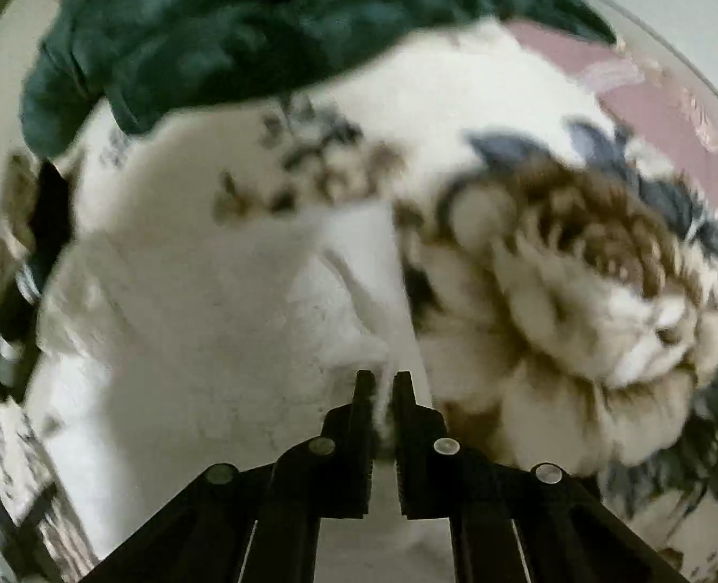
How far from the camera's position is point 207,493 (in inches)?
2.07

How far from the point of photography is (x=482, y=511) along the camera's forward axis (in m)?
0.046

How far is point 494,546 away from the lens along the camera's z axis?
1.45 inches

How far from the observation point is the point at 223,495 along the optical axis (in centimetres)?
5.2

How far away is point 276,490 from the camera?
0.179 ft

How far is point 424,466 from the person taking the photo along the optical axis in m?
0.066

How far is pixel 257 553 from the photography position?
1.52 inches
